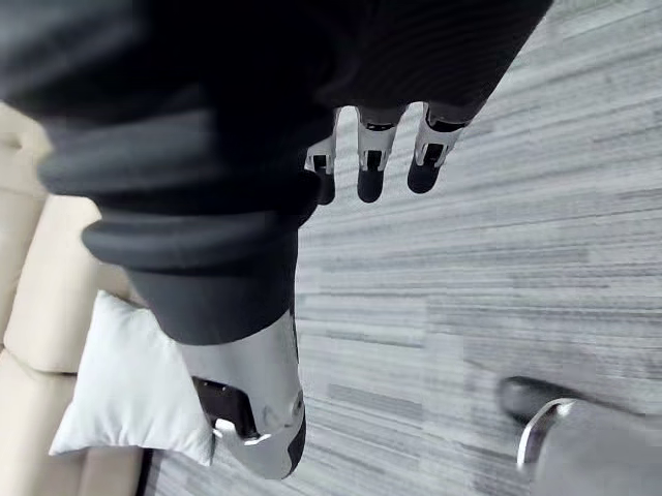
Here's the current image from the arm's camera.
front-most of the point at (57,381), the point at (263,417) = The point at (263,417)
front-most of the white cushion at (133,388), the point at (265,366) = The point at (265,366)
camera-to-point at (402,444) distance = 570 mm
straight-line distance the white cushion at (133,388) to the point at (263,417) = 892 mm
